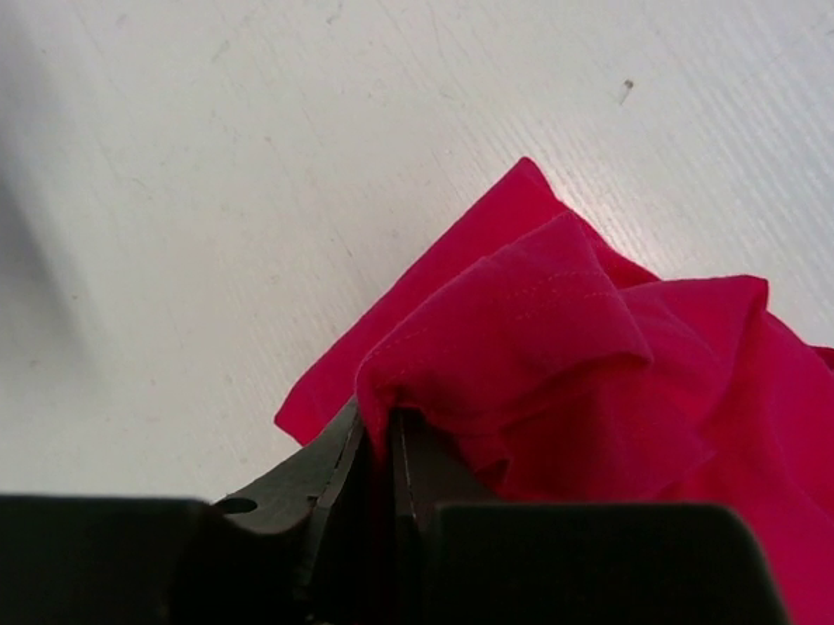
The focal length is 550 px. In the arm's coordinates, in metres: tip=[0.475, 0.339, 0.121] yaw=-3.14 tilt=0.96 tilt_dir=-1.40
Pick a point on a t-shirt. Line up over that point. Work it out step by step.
T-shirt: pixel (590, 351)
Going straight down, the gripper lands at: (443, 394)
Gap right in the image ≈ 0.053 m
Gap up in the image ≈ 0.014 m
Image right, in the arm's axes = (cos(yaw), sin(yaw)) = (cos(-3.14), sin(-3.14)) = (-1.000, -0.002)
Image up, in the arm's axes = (-sin(yaw), cos(yaw)) = (0.002, -1.000)
Move = gap right × image right + gap up × image up = 0.053 × (-1.000, -0.002) + 0.014 × (0.002, -1.000) = (-0.053, -0.014) m
Target = tip + move = (0.475, 0.339) + (-0.053, -0.014) = (0.422, 0.325) m
Length of the move = √((-0.053)² + (-0.014)²) = 0.055 m
Lined up before moving (within 0.02 m)? 0.055 ≥ 0.02, so no
